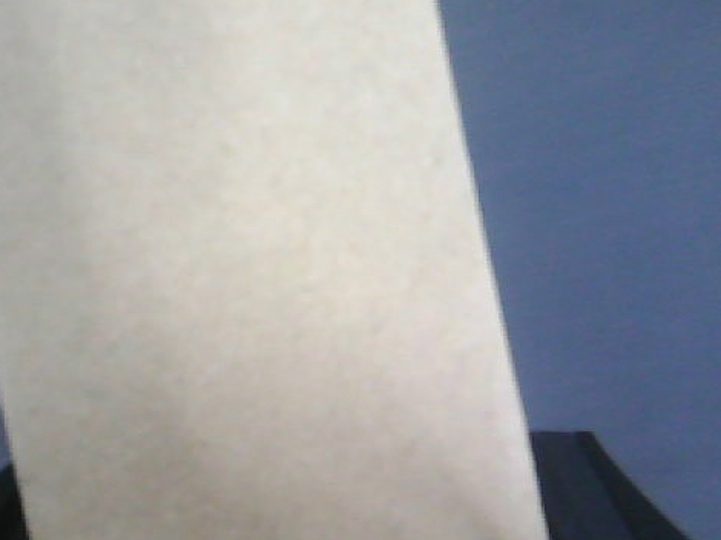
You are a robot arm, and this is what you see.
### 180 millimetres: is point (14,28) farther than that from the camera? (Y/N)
N

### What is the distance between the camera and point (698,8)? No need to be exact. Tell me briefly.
I'd estimate 323 millimetres.

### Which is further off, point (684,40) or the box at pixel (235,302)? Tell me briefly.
I think point (684,40).

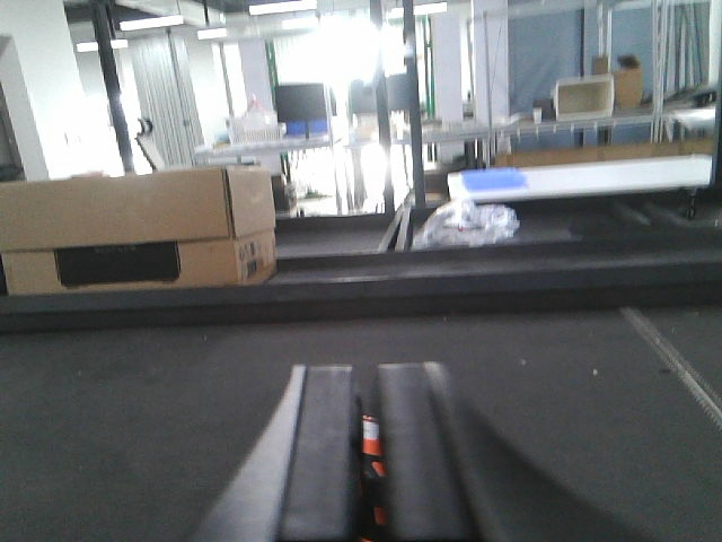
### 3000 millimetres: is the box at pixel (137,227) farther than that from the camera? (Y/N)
N

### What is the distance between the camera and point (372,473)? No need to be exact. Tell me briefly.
I'd estimate 81 millimetres.

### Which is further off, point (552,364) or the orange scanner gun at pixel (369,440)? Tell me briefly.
I think point (552,364).

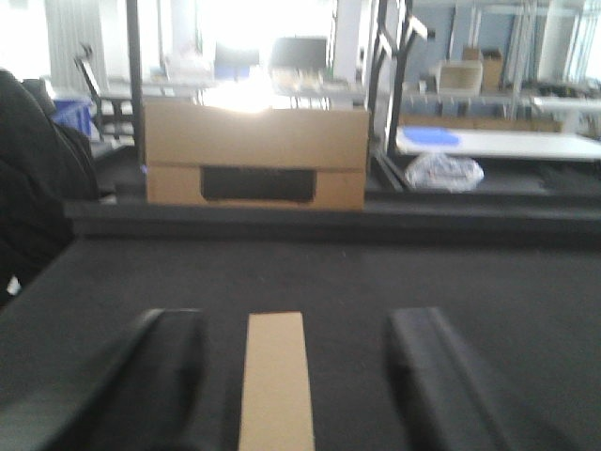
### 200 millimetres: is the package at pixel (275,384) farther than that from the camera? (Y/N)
Y

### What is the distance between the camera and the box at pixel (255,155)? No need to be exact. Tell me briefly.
I'd estimate 960 millimetres.

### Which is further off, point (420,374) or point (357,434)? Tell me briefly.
I think point (357,434).

